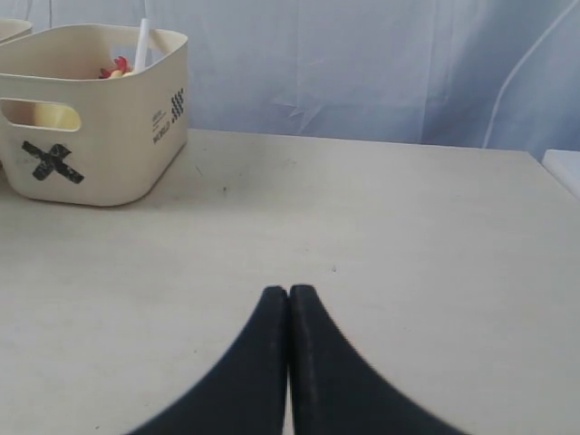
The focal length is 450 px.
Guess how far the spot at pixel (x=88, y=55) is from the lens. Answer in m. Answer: 0.626 meters
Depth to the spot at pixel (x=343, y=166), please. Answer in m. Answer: 0.613 meters
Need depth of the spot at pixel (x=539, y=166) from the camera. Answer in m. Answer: 0.643 meters
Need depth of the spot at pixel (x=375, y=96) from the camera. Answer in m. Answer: 0.762 meters
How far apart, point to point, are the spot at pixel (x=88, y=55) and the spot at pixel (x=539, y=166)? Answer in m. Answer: 0.654 meters
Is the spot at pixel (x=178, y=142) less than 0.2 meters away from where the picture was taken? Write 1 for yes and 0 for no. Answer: 0
